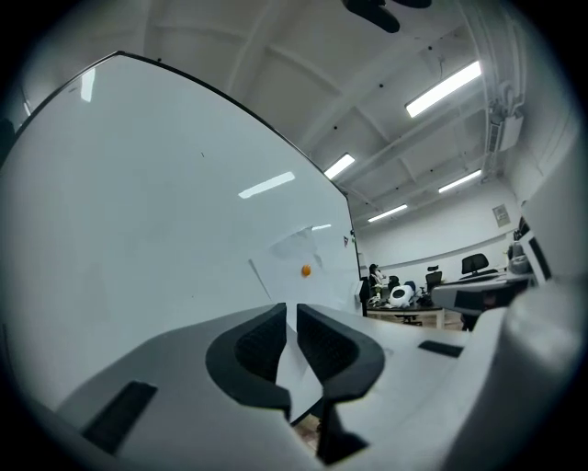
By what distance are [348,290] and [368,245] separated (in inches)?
227.45

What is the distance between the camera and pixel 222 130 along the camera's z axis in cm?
26.7

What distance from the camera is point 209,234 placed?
20.9cm

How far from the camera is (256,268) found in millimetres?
261

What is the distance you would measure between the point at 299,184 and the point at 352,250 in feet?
1.50

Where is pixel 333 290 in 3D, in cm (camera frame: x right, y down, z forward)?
(13.8, 19.2, 45.5)

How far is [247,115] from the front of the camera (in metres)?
0.35

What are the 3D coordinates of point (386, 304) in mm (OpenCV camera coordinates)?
(1377, 1036, 1709)

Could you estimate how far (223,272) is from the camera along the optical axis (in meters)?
0.21

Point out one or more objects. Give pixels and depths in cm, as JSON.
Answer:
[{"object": "sheet", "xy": [294, 263], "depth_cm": 34.3}]

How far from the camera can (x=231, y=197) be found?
0.835ft

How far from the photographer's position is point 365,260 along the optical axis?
18.331 ft

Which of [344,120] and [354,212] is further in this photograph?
[354,212]

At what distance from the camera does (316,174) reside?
23.70 inches

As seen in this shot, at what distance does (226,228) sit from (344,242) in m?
0.54

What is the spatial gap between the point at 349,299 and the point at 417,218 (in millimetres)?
5461

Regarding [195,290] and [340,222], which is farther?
[340,222]
